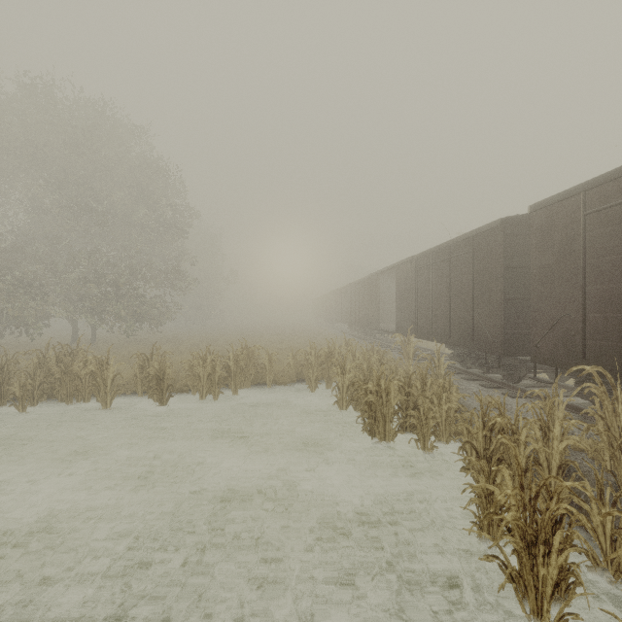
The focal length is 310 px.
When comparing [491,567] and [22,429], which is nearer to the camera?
[491,567]

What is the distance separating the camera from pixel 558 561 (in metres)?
3.04

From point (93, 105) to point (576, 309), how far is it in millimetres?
28656

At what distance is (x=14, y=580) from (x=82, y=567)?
0.76 m

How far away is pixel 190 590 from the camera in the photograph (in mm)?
3877

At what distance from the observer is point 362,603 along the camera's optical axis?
3678 millimetres

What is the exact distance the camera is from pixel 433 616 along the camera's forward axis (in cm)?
350

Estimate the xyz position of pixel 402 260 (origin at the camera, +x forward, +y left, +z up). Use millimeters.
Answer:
(14766, -4360, 2376)

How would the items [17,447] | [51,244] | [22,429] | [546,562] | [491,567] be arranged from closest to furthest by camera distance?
[546,562]
[491,567]
[17,447]
[22,429]
[51,244]

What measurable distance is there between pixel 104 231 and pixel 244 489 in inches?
918

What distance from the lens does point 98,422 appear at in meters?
9.10

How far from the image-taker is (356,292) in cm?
2517

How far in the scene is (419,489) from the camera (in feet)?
19.5

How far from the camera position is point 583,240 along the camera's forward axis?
19.6ft

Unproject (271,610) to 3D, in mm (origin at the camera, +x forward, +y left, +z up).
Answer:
(3602, 456, -3472)

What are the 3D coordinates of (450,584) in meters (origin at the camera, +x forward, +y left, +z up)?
(3.90, -1.75, -3.43)

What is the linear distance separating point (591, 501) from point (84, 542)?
22.9ft

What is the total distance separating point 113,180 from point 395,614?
2657cm

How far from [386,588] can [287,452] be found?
3936 millimetres

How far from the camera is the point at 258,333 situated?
112ft

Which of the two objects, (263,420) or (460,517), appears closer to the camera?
(460,517)

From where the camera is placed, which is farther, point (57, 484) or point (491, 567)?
point (57, 484)

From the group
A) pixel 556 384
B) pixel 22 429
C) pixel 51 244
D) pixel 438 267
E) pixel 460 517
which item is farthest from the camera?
pixel 51 244
